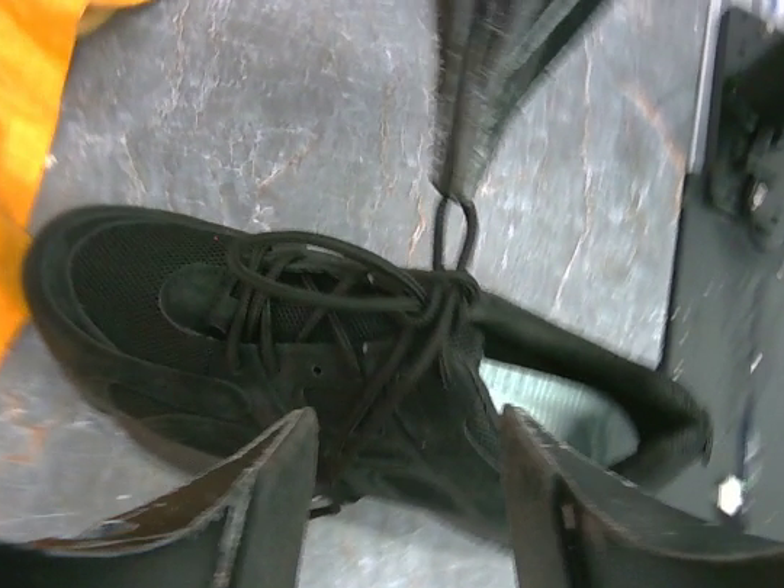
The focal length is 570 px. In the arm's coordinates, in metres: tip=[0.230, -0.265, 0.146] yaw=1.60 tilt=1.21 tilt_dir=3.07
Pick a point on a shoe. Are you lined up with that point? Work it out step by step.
Shoe: at (196, 330)
Going straight down, the gripper lands at: (364, 454)
Error right in the picture ≈ -0.063 m
Error up in the picture ≈ 0.043 m
Picture right, in the arm's axes = (cos(yaw), sin(yaw)) = (cos(1.60), sin(1.60)) = (-0.029, 1.000)
Picture up, in the arm's axes = (-sin(yaw), cos(yaw)) = (-1.000, -0.029)
Move = error right * picture right + error up * picture up = -0.063 * (-0.029, 1.000) + 0.043 * (-1.000, -0.029) = (-0.041, -0.064) m
New position = tip + move = (0.230, -0.265) + (-0.041, -0.064) = (0.189, -0.329) m
Distance to move = sqrt((-0.041)^2 + (-0.064)^2) = 0.076 m
Lined up (within 0.02 m)? 0.076 >= 0.02, so no
